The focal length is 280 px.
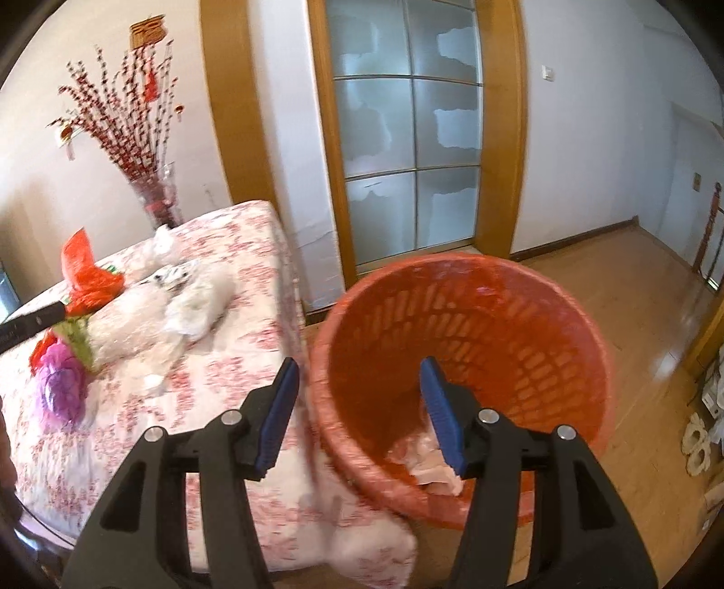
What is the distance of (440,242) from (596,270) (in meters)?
1.245

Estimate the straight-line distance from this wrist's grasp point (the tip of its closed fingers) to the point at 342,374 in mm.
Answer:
123

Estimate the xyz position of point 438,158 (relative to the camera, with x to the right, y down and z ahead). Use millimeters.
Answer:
(427, -751, 1352)

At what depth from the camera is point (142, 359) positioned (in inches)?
8.35

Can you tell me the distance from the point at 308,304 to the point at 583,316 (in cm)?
116.1

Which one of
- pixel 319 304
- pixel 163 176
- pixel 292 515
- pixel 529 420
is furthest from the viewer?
pixel 319 304

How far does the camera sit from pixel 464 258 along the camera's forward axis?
30.9 cm

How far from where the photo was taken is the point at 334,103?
786 millimetres

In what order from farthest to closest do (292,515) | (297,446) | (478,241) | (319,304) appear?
(478,241) → (319,304) → (297,446) → (292,515)

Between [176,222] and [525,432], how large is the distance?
784 millimetres

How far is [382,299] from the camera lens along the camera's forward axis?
0.308 m

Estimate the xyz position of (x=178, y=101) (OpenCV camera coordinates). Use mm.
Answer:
(-586, -626, 583)

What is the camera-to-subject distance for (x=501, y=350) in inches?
13.35

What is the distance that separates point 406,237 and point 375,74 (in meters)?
0.942

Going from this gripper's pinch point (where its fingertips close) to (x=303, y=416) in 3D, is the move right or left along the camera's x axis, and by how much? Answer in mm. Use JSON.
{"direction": "left", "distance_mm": 42}

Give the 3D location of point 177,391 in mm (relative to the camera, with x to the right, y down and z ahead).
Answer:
(-152, 79, 185)

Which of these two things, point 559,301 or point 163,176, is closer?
point 559,301

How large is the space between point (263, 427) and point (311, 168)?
0.992 metres

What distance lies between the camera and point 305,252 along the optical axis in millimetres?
1117

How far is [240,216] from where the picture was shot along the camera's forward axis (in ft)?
1.564

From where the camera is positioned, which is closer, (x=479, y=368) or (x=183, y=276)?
(x=183, y=276)

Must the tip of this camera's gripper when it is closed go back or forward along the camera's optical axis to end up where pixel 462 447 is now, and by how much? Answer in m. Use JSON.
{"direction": "back", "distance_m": 0.061}

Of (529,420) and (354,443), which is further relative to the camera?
(529,420)

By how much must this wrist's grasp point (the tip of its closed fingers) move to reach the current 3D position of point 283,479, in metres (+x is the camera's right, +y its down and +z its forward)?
(-0.047, 0.072, 0.005)

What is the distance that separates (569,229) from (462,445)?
2290 millimetres

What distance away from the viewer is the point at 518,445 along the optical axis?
6.1 cm

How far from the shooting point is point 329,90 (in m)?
0.751
